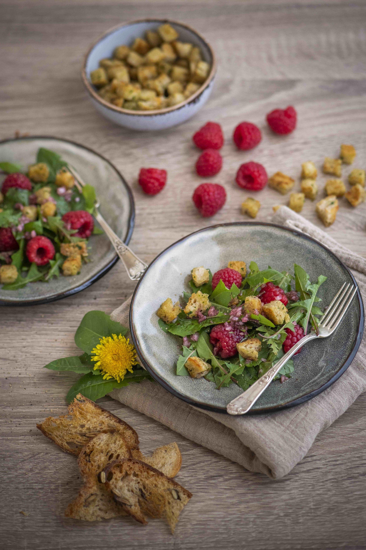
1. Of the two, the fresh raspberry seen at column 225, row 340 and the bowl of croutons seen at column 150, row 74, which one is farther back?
The bowl of croutons is deeper.
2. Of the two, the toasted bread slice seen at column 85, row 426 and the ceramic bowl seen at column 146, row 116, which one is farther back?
The ceramic bowl is deeper.
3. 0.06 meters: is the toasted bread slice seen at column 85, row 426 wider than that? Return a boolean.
False
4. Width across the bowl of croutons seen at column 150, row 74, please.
roughly 0.125 meters
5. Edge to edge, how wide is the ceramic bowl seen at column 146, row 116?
Around 0.124 meters, I'd say.
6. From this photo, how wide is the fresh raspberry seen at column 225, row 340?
My estimate is 0.024 meters.
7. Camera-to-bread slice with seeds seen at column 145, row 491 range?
The depth is 0.456 meters.
